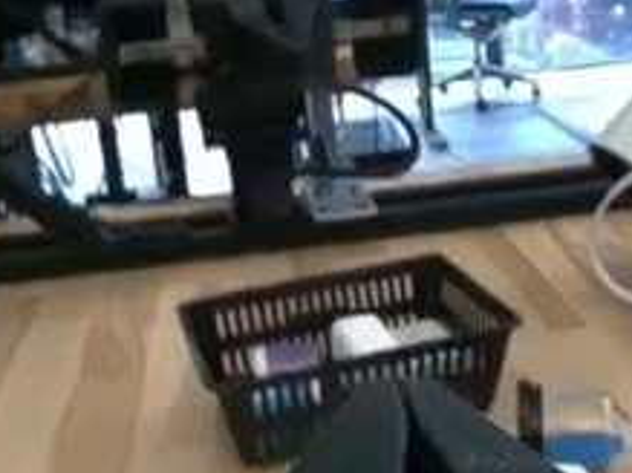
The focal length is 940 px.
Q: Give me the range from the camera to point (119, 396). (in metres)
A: ~0.535 metres
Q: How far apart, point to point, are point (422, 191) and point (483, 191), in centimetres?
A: ~5.2 centimetres
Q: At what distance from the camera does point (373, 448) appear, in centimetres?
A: ~8.5 centimetres
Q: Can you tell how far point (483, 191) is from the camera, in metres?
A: ~0.798 metres
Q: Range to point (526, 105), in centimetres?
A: ~393.8 centimetres
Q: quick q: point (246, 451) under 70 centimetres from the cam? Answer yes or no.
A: yes
